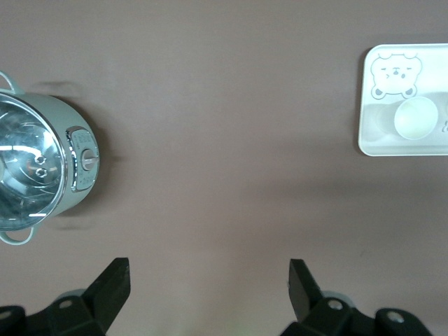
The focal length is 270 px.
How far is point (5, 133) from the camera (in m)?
0.488
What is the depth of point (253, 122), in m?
0.570
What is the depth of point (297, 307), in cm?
13.1
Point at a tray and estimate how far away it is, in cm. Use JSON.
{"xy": [403, 120], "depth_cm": 48.6}
